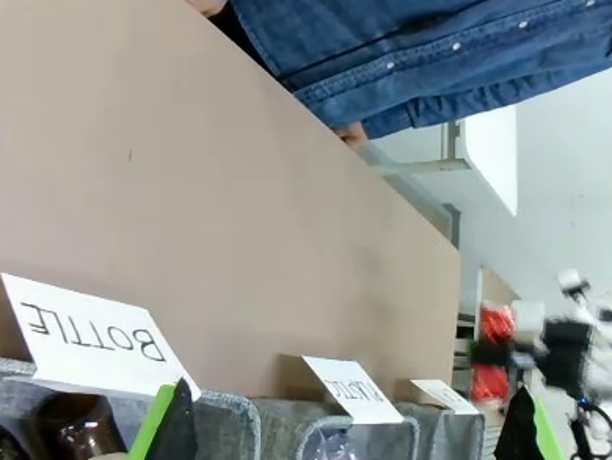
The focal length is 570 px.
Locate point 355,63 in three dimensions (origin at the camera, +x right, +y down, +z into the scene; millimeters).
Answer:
(63, -213, 704)

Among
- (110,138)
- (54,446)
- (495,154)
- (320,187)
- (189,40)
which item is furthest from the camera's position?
(495,154)

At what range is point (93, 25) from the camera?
42.5 centimetres

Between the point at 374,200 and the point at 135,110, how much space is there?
17.82 inches

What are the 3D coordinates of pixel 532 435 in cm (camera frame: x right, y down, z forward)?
(5.4, 4.8, 12.1)

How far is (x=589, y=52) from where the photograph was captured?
0.616 meters

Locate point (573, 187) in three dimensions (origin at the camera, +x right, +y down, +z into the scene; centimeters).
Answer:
(185.4, -31.3, 365.4)

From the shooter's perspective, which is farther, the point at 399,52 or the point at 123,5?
the point at 399,52

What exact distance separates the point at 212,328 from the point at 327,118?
15.28 inches

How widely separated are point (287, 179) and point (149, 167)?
0.209 meters

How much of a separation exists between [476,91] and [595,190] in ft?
11.005

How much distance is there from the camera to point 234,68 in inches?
22.79

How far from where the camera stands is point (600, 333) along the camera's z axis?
631mm

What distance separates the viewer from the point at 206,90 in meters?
0.541

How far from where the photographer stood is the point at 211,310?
1.743ft

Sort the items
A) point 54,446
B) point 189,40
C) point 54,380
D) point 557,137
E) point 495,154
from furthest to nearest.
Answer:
point 557,137
point 495,154
point 189,40
point 54,446
point 54,380

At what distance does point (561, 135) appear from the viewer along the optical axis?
3247mm

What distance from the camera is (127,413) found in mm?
425

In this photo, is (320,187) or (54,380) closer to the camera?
(54,380)

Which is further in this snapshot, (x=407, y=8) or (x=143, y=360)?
(x=407, y=8)

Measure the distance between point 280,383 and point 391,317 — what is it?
0.300 metres

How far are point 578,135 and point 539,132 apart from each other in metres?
0.249

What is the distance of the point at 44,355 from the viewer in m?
0.298
